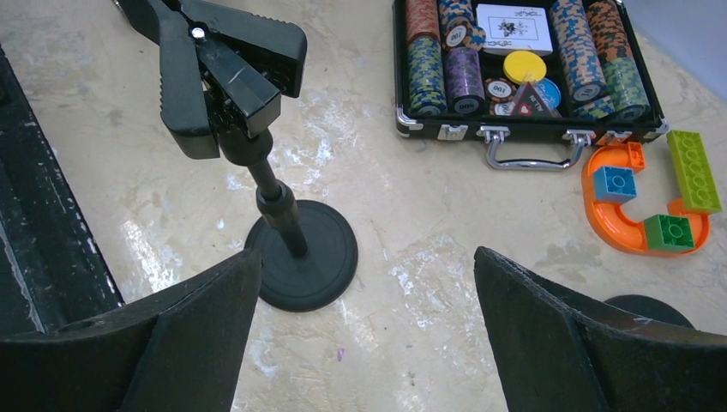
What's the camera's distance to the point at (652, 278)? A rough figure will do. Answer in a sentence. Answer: From the lens, the point at (652, 278) is about 38 cm away.
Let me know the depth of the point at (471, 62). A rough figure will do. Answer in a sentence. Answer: The point at (471, 62) is at a depth of 41 cm.
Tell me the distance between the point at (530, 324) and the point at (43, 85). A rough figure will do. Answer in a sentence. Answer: A string stretched from the point at (530, 324) to the point at (43, 85) would measure 56 cm.
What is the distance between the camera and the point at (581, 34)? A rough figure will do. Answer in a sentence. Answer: Measured from the camera, the point at (581, 34) is 44 cm away.
